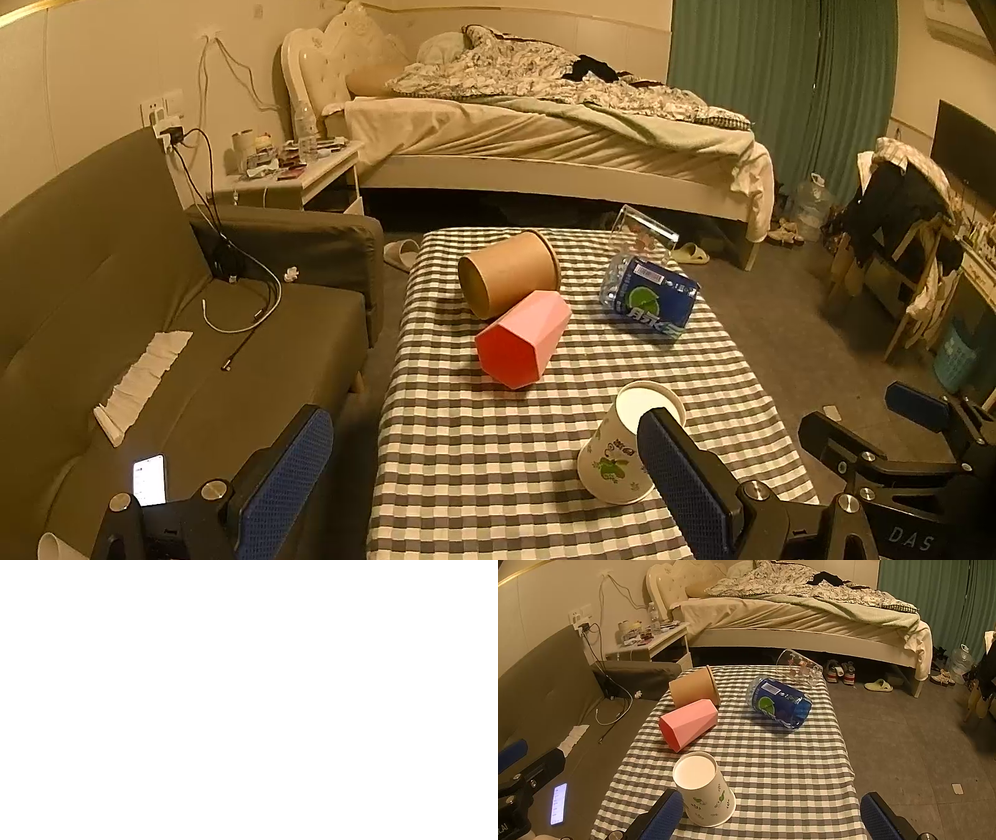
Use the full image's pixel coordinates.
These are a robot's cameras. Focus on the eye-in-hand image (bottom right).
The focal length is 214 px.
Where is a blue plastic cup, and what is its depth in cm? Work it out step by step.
Pixel: (780, 703)
Endpoints: (750, 687), (806, 717)
Size in pixels = √((806 - 750)² + (717 - 687)²) = 64 px
Real size ≈ 11.6 cm
Depth = focal length · real size / size in pixels = 214 · 11.6 / 64 = 38.8 cm
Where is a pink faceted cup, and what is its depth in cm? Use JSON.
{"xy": [688, 723], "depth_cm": 32.5}
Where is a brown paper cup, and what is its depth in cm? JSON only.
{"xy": [694, 690], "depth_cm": 37.7}
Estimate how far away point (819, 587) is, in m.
1.317
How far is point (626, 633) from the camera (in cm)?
96.9
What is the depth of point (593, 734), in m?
0.654
